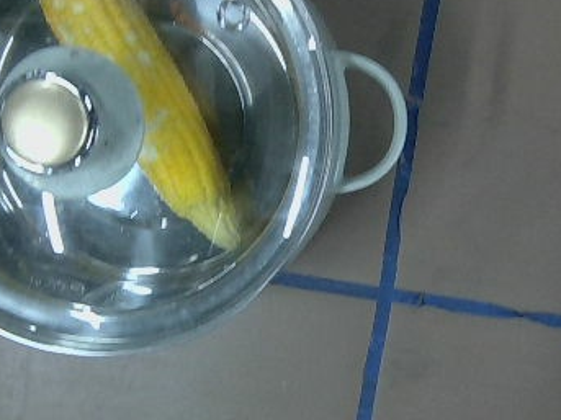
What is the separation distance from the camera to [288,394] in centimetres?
52.6

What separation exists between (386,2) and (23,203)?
258 millimetres

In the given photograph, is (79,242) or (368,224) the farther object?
(368,224)

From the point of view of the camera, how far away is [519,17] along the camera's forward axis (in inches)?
18.96

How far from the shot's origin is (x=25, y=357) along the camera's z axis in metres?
0.54

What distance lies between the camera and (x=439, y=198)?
49.9 centimetres

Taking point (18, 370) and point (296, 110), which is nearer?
point (296, 110)

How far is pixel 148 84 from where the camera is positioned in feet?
1.38

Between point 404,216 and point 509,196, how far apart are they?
0.07 metres

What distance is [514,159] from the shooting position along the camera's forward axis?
49.1cm

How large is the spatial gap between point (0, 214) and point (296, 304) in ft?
0.65

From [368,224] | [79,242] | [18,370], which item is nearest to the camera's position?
[79,242]

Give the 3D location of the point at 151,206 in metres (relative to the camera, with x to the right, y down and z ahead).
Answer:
(-0.080, -0.002, 0.478)

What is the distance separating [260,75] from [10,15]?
0.14 metres

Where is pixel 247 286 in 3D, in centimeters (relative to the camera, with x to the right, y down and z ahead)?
(-1.7, 3.9, 38.9)

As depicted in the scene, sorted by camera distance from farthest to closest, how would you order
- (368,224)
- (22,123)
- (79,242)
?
(368,224)
(79,242)
(22,123)

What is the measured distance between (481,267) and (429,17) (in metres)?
0.17

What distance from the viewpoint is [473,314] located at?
50.5 centimetres

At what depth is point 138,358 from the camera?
1.756 ft

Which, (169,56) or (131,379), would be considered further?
(131,379)

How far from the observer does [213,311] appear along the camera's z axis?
0.39 metres

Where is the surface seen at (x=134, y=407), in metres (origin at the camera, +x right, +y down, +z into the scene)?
(-0.102, 0.140, 0.539)

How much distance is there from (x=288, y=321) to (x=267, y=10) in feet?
0.73
